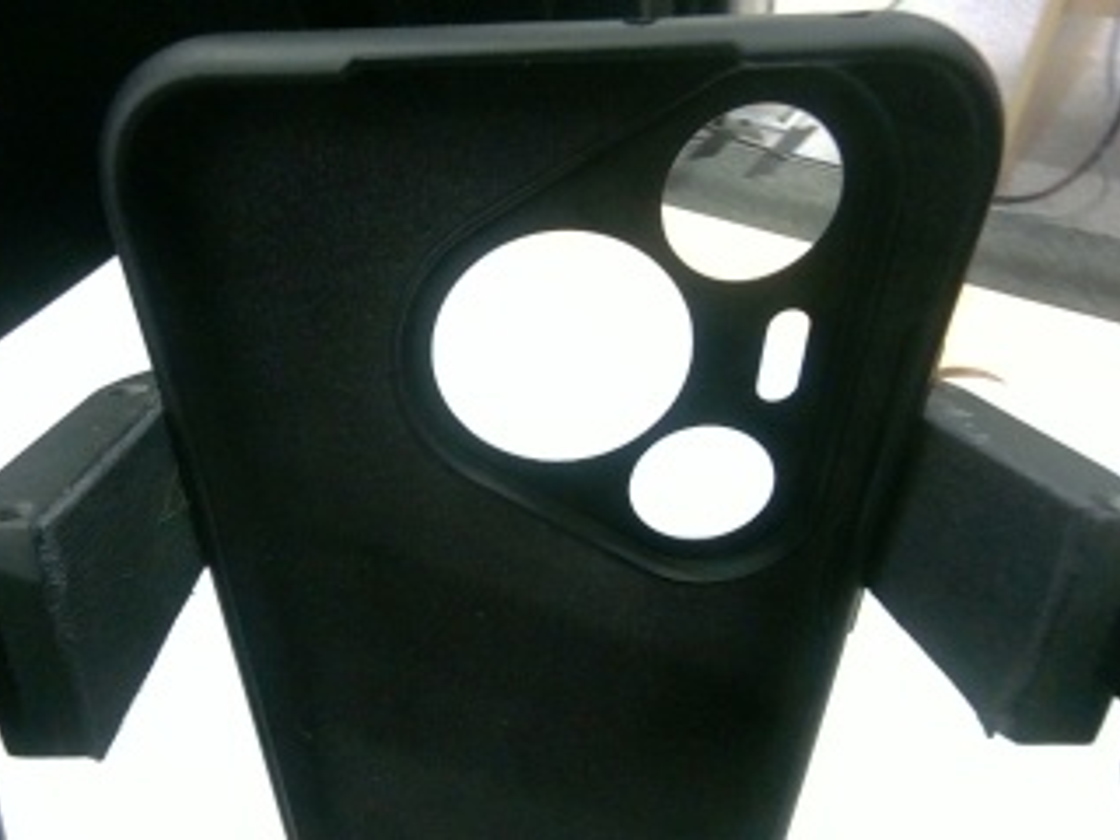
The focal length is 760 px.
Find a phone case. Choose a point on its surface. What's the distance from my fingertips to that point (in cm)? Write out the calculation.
Where the fingertips would meet: at (524, 464), depth ~ 11.2 cm
Phone case: at (540, 673), depth ~ 9.5 cm
Forward = object depth - fingertip depth = 9.5 - 11.2 = -1.7 cm
Right of the fingertips ~ 0.1 cm
Down from the fingertips ~ 2.5 cm
Distance = sqrt(forward**2 + right**2 + down**2) = sqrt((-1.7)**2 + 0.1**2 + 2.5**2) = 3.0 cm
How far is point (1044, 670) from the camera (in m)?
0.069
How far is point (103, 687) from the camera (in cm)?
7.3
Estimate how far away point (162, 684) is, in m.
0.345
